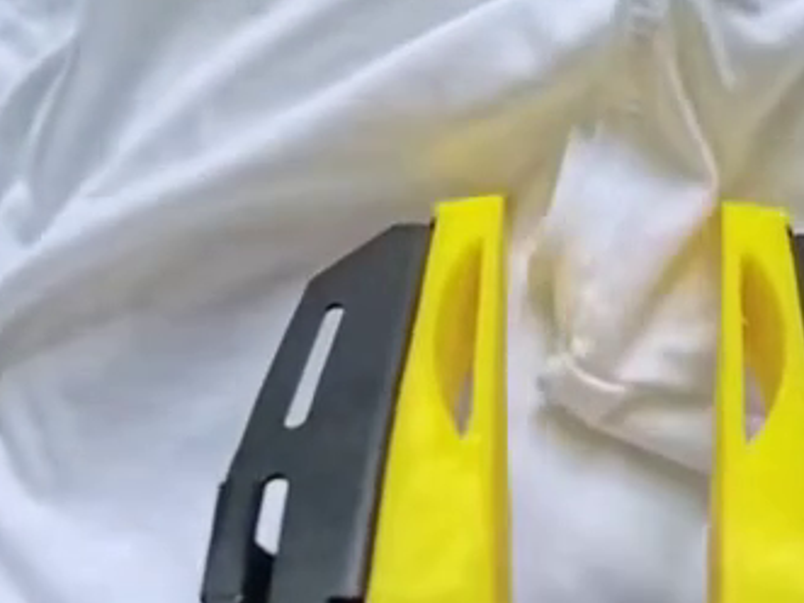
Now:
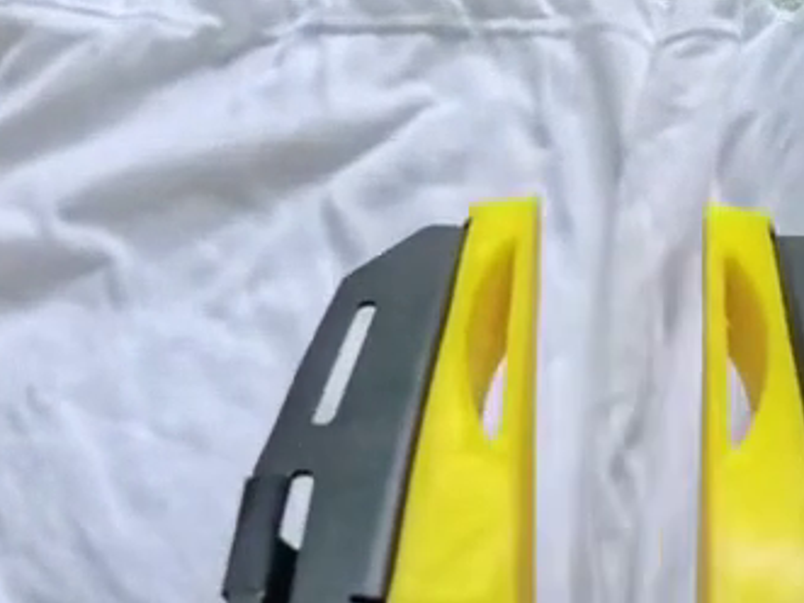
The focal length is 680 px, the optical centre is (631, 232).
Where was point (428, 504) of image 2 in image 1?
moved
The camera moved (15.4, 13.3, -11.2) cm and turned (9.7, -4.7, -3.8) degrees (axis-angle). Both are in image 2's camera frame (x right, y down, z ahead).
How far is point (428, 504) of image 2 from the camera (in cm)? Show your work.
In image 1: it moved, so can't triangulate
Depth by eye ~ 6.9 cm
